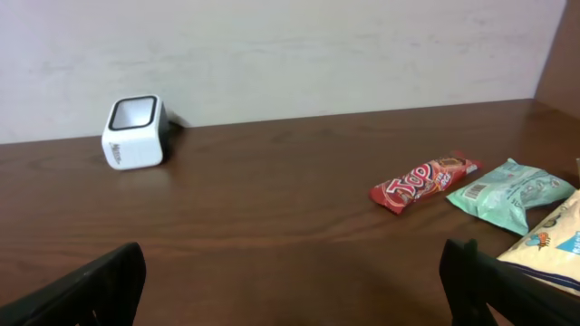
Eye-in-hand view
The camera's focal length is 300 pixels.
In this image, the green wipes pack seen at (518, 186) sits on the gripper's right.
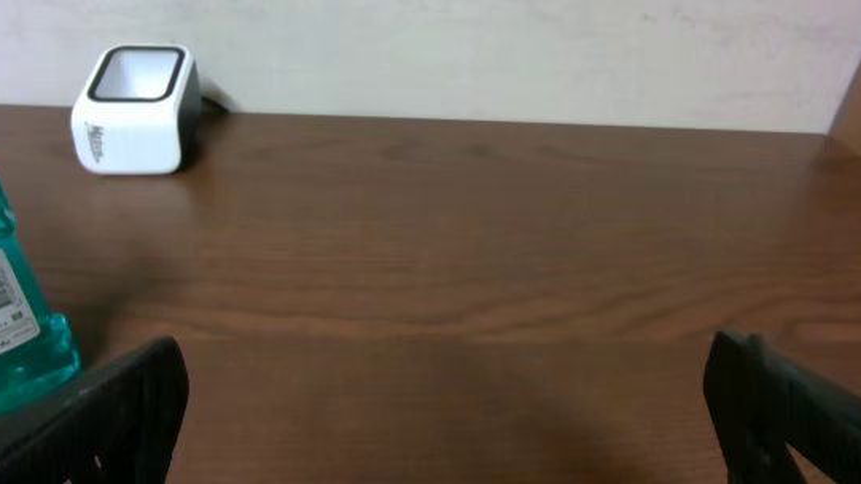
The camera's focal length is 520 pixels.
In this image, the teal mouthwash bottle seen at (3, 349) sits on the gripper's left.
